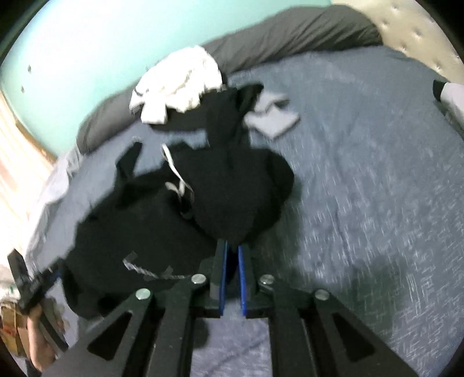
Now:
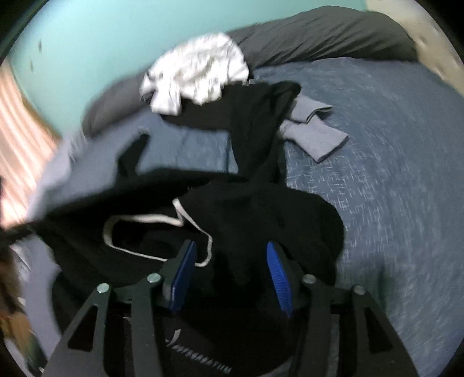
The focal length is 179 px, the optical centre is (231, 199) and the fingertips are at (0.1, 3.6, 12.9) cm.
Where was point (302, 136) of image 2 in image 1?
[260, 123]
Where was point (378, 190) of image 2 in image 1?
[326, 150]
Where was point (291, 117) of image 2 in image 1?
[254, 109]
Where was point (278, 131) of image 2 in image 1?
[243, 122]
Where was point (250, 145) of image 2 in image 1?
[220, 135]
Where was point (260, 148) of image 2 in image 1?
[228, 137]
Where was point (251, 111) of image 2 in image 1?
[222, 111]
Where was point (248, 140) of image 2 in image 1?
[218, 132]
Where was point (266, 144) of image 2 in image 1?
[232, 133]
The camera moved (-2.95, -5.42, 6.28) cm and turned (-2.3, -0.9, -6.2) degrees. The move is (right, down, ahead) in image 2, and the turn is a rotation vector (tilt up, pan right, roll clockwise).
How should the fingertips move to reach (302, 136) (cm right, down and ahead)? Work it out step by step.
Match in image 1: (260, 123)
Lens distortion: too large to triangulate
Depth ≈ 23.9 cm
Right of the camera ≈ 10.5 cm
Down from the camera ≈ -9.4 cm
Offset = (right, down, depth) - fingertips = (10.5, -9.4, 23.9) - (0.1, 3.6, 12.9) = (10.4, -13.0, 11.0) cm
Would the fingertips close on that exact spot? no
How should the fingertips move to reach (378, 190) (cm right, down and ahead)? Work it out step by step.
Match in image 1: (326, 150)
Lens distortion: too large to triangulate
Depth ≈ 16.9 cm
Right of the camera ≈ 18.6 cm
Down from the camera ≈ -1.2 cm
Offset = (right, down, depth) - fingertips = (18.6, -1.2, 16.9) - (0.1, 3.6, 12.9) = (18.5, -4.8, 4.0) cm
Would the fingertips close on that exact spot? no
